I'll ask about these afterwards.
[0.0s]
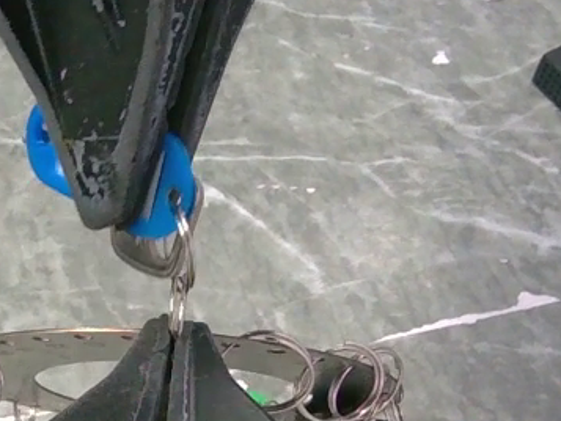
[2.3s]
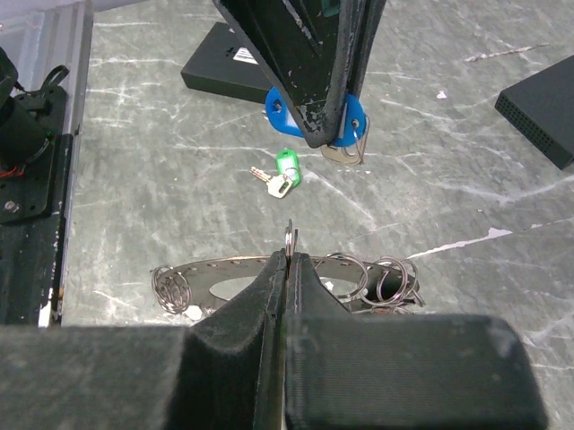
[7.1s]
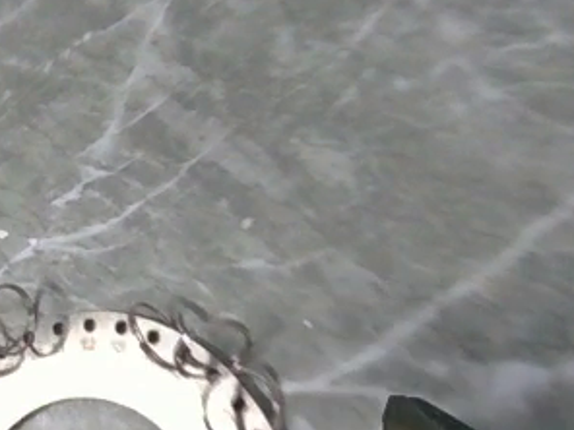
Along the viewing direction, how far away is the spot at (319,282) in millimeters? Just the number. 240
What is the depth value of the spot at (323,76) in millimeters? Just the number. 252
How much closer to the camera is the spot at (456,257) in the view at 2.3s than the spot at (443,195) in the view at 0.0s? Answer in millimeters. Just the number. 68
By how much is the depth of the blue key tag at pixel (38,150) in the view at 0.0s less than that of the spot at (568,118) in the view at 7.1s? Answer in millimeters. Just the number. 84
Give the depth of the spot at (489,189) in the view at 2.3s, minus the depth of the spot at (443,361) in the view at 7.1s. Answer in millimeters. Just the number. 147
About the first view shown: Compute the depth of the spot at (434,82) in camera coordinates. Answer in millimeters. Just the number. 462
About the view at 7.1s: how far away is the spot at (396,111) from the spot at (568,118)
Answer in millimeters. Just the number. 44
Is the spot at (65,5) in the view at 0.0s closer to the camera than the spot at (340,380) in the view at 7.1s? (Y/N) Y.
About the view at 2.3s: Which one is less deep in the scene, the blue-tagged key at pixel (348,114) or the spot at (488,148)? blue-tagged key at pixel (348,114)
